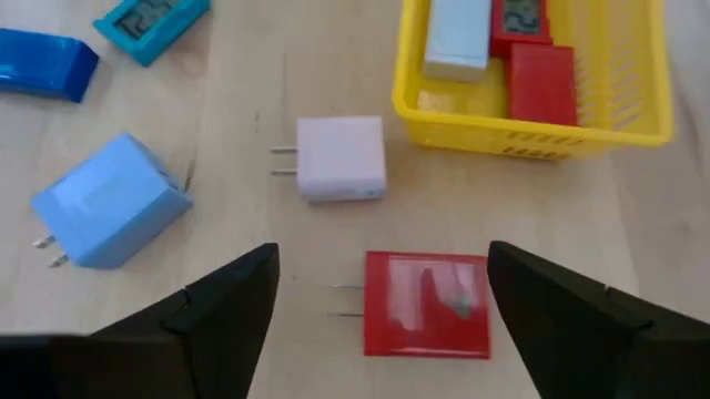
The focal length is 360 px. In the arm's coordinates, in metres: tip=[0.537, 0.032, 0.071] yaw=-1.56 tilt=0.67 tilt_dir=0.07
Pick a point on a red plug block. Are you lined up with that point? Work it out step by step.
Red plug block: at (427, 304)
Spot straight below the gripper: (382, 275)
Gap right in the picture ≈ 0.020 m
Gap up in the picture ≈ -0.012 m
Picture right, in the arm's axes = (cos(yaw), sin(yaw)) = (cos(-1.56), sin(-1.56)) = (0.011, -1.000)
Picture up, in the arm's axes = (-sin(yaw), cos(yaw)) = (1.000, 0.011)
Move = gap right × picture right + gap up × picture up = 0.020 × (0.011, -1.000) + (-0.012) × (1.000, 0.011) = (-0.012, -0.020) m
Target = tip + move = (0.537, 0.032) + (-0.012, -0.020) = (0.525, 0.012) m
Length of the move = √((-0.012)² + (-0.020)²) = 0.023 m
Lined up (within 0.02 m)? 0.023 ≥ 0.02, so no
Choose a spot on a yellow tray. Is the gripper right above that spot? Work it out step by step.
Yellow tray: at (533, 141)
Spot straight below the gripper: (382, 275)
Gap right in the picture ≈ 0.072 m
Gap up in the picture ≈ 0.061 m
Picture right, in the arm's axes = (cos(yaw), sin(yaw)) = (cos(-1.56), sin(-1.56)) = (0.011, -1.000)
Picture up, in the arm's axes = (-sin(yaw), cos(yaw)) = (1.000, 0.011)
Move = gap right × picture right + gap up × picture up = 0.072 × (0.011, -1.000) + 0.061 × (1.000, 0.011) = (0.062, -0.071) m
Target = tip + move = (0.537, 0.032) + (0.062, -0.071) = (0.599, -0.039) m
Length of the move = √(0.062² + (-0.071)²) = 0.094 m
Lined up (within 0.02 m)? 0.094 ≥ 0.02, so no
